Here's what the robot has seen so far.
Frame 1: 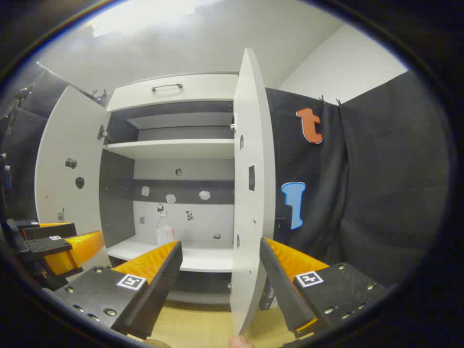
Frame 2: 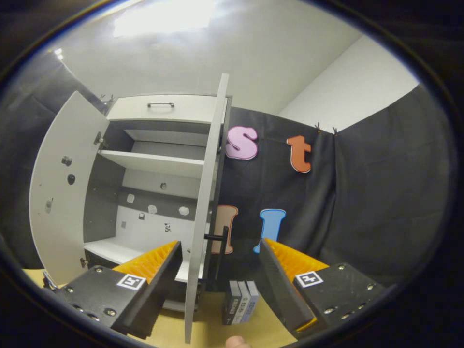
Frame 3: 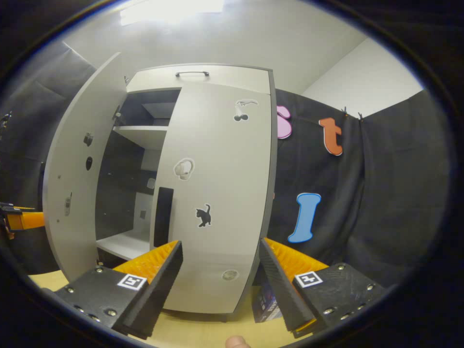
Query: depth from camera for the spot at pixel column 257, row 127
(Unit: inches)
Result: 15 inches
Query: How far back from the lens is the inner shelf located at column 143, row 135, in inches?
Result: 18 inches
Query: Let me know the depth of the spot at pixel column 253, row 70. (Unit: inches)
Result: 17 inches
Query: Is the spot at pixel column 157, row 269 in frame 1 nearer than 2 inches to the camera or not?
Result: No
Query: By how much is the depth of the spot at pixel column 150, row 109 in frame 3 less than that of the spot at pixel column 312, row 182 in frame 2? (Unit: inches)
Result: 12 inches
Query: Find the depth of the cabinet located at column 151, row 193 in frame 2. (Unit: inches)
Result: 28 inches
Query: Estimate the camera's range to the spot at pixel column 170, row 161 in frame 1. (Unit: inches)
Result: 28 inches
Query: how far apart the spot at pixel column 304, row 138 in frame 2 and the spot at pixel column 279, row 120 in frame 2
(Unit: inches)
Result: 8 inches
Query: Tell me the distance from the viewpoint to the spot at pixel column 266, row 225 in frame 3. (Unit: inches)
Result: 13 inches
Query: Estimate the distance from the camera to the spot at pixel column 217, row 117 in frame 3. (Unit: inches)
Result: 15 inches
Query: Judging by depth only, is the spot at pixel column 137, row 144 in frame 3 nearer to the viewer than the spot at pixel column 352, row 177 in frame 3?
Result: Yes
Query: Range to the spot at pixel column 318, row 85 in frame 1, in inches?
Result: 44 inches
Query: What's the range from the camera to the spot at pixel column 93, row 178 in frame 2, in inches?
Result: 17 inches
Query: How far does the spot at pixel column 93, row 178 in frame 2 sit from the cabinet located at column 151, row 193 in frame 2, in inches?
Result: 13 inches
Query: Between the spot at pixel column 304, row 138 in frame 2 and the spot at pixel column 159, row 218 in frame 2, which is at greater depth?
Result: The spot at pixel column 304, row 138 in frame 2
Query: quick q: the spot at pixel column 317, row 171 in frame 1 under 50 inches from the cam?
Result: Yes
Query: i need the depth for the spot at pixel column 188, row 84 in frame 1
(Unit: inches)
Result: 17 inches
